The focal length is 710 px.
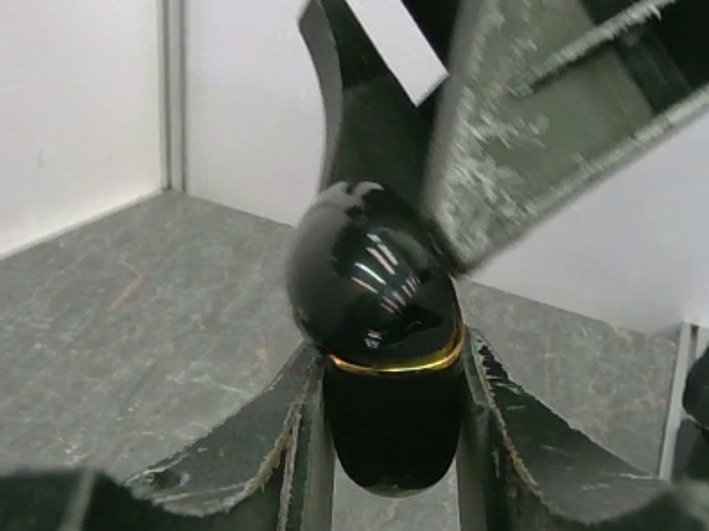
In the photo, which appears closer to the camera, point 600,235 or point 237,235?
point 600,235

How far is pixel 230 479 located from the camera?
0.256 feet

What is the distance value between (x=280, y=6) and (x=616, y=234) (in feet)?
1.63

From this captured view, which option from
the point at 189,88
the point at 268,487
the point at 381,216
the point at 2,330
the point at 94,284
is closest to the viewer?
the point at 268,487

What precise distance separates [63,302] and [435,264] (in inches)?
26.80

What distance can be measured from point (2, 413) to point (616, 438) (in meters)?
0.51

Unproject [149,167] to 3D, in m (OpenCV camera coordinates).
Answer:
(-0.288, -0.139, 1.018)

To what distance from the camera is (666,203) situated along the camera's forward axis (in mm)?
753

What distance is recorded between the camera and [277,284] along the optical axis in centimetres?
80.2

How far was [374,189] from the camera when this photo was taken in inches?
5.16

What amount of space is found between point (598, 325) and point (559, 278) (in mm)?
84

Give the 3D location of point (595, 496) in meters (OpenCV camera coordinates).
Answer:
(0.024, 0.023, 0.069)

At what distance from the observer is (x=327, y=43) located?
0.765ft

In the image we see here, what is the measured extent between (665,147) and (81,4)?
684 mm

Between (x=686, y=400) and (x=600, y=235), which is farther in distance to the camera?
(x=600, y=235)

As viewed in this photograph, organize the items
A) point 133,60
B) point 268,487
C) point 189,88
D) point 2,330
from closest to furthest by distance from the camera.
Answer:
point 268,487
point 2,330
point 133,60
point 189,88

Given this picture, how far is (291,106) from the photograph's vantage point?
0.93m

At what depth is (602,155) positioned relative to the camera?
0.450ft

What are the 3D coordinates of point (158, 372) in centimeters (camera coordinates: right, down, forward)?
(-17.3, 9.5, 64.0)

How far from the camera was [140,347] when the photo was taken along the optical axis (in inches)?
26.44

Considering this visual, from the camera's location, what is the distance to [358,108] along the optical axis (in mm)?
224

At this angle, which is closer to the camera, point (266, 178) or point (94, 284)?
point (94, 284)

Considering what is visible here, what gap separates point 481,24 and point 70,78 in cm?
82.5
